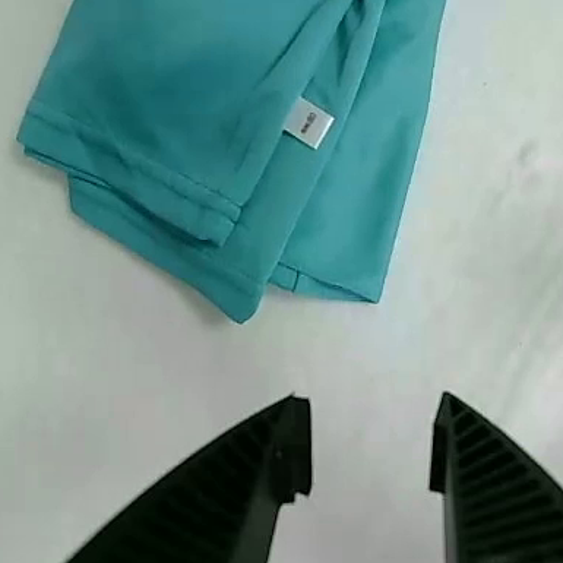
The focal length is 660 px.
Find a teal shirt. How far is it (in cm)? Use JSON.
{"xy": [242, 120], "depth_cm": 24.5}
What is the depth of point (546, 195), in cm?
25.1
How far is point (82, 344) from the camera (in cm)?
28.7
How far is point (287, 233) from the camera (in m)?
0.25
